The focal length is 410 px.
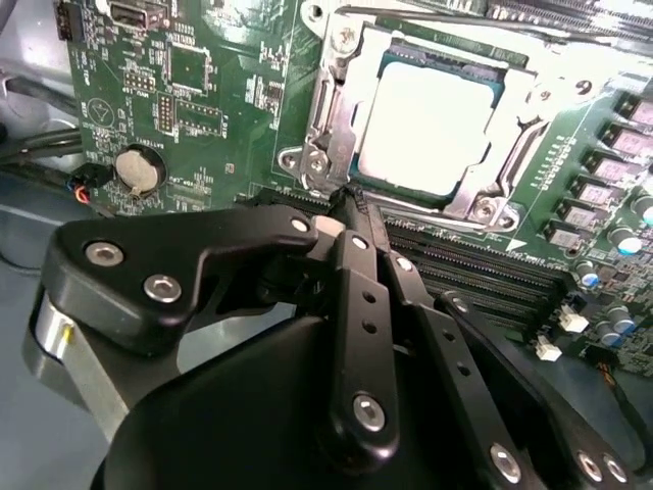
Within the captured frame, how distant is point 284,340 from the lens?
0.268ft

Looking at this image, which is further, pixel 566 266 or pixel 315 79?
pixel 566 266

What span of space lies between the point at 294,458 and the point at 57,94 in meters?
0.207

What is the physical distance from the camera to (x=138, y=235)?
83 millimetres

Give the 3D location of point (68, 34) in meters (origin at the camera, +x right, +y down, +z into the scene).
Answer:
(-0.098, -0.080, 0.153)

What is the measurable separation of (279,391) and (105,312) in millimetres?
33

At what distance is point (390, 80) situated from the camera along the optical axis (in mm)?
139

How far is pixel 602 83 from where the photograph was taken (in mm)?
135

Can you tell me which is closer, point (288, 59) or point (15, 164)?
point (288, 59)

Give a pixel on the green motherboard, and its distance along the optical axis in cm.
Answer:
(195,92), 16.2 cm

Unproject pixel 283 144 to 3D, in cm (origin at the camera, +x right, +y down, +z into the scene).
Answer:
(-1.7, -4.0, 16.8)

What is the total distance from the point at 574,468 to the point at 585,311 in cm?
10.8

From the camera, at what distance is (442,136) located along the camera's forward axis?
147 millimetres

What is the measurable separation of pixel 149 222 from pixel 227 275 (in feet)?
0.071

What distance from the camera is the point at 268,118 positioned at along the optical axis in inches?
6.41

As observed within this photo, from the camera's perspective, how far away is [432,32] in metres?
0.133

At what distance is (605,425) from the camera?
0.176 metres

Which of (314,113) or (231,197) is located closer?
(314,113)

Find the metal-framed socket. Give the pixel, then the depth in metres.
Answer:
(327, 113), 0.151 metres
